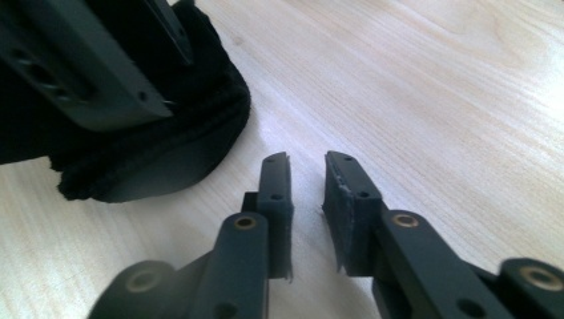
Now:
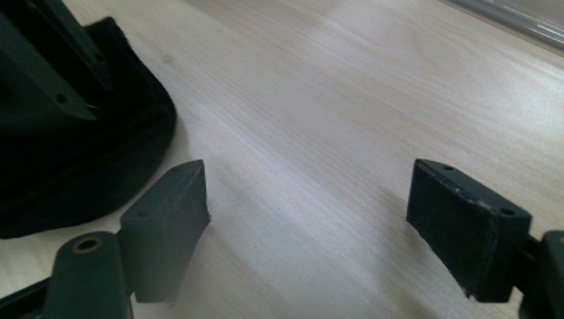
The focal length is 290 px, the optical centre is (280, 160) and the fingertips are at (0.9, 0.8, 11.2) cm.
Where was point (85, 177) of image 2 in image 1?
[172, 153]
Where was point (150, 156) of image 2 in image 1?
[229, 135]
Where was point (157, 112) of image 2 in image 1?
[237, 91]
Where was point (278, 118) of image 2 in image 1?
[348, 106]
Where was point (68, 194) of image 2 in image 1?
[158, 168]
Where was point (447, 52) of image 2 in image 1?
[533, 43]
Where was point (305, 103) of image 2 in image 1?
[375, 92]
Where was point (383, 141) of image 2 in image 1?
[455, 136]
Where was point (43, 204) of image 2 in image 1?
[137, 175]
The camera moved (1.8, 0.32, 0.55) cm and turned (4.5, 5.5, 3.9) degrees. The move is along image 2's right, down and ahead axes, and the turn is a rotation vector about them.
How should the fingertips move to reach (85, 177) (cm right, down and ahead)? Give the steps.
Same point in image 1: (172, 153)
Lens distortion: small
With the camera's turn undone = (172, 153) rotated by (-4.5, -5.5, -3.9) degrees = (139, 185)
Disparity in x = 139 − 85 = 54 px
Pixels from centre = 139 − 280 = -141 px
Depth = (focal length × move right − pixels from centre × move ahead) / disparity = (290 × 1.8 − (-141) × 0.55) / 54 = (522 − (-77.55)) / 54 = 599.55 / 54 = 11.1 cm
Right of the camera = (x − centre x) × depth / focal length = (85 − 280) × 11.1 / 290 = -7.5 cm
Down from the camera = (y − centre y) × depth / focal length = (177 − 160) × 11.1 / 290 = 0.7 cm
From the fingertips = (right, down, depth) − fingertips = (-7.5, 0.7, 11.1) − (0.9, 0.8, 11.2) = (-8.4, -0.1, -0.1) cm
Would closing now pinch that exact spot? no
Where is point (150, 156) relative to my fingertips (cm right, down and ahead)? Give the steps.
Same point in image 1: (229, 135)
Lens distortion: small
With the camera's turn undone = (229, 135) rotated by (-4.5, -5.5, -3.9) degrees = (199, 162)
Disparity in x = 199 − 150 = 49 px
Pixels from centre = 199 − 280 = -81 px
Depth = (focal length × move right − pixels from centre × move ahead) / disparity = (290 × 1.8 − (-81) × 0.55) / 49 = (522 − (-44.55)) / 49 = 566.55 / 49 = 11.6 cm
Right of the camera = (x − centre x) × depth / focal length = (150 − 280) × 11.6 / 290 = -5.2 cm
Down from the camera = (y − centre y) × depth / focal length = (156 − 160) × 11.6 / 290 = -0.2 cm
From the fingertips = (right, down, depth) − fingertips = (-5.2, -0.2, 11.6) − (0.9, 0.8, 11.2) = (-6.1, -1.0, 0.4) cm
Would closing now pinch that exact spot? no
